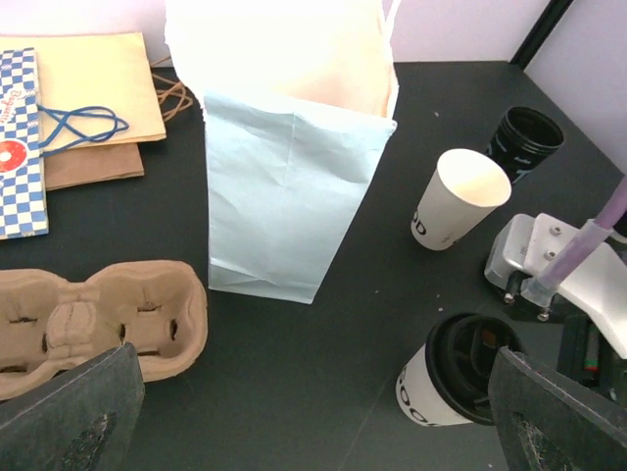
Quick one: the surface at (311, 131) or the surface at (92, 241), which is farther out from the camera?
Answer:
the surface at (92, 241)
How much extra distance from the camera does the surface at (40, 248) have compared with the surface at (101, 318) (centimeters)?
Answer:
7.3 cm
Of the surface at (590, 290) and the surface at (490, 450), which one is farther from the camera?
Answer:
the surface at (490, 450)
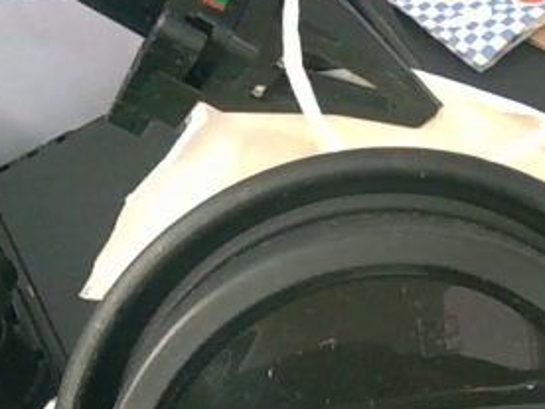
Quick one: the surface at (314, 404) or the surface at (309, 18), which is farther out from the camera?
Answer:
the surface at (309, 18)
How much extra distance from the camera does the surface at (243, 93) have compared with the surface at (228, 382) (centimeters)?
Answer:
17.4 cm
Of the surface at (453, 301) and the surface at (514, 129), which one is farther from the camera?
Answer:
the surface at (514, 129)
